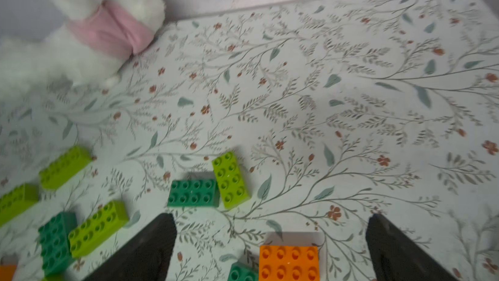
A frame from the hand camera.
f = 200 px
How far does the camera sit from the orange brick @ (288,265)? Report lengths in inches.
Somewhere near 8.7 inches.
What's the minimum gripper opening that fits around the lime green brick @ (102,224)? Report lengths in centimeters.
My estimate is 3.7 centimeters.
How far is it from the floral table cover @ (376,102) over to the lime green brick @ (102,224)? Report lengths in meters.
That's roughly 0.420 meters.
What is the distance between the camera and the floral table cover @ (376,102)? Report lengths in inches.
Somewhere near 12.4 inches.
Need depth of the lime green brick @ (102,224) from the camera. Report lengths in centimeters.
Approximately 27.3 centimeters.
